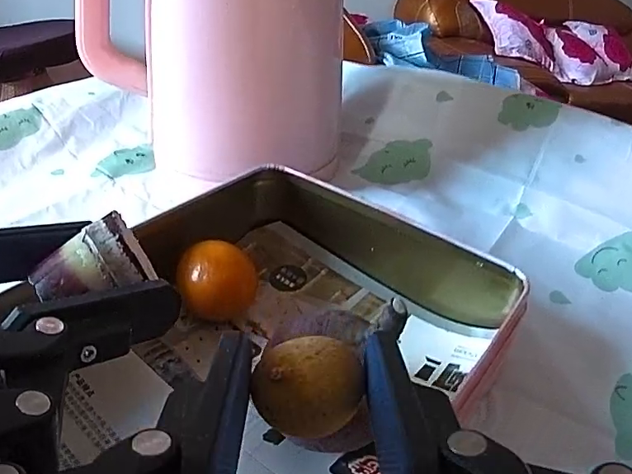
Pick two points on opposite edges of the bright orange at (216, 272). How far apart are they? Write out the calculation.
True size ~ 3.5 cm
Edge pixels: (216, 240), (216, 321)
Apparent size = 321 - 240 = 81 px
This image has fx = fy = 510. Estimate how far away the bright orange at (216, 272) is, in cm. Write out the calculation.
Depth = focal length * true size / apparent size = 510 * 3.5 / 81 = 22.0 cm
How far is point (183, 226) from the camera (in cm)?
23.3
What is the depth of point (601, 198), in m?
0.308
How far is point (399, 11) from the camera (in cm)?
249.1
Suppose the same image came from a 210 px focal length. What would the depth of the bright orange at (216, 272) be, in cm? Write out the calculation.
Depth = focal length * true size / apparent size = 210 * 3.5 / 81 = 9.1 cm
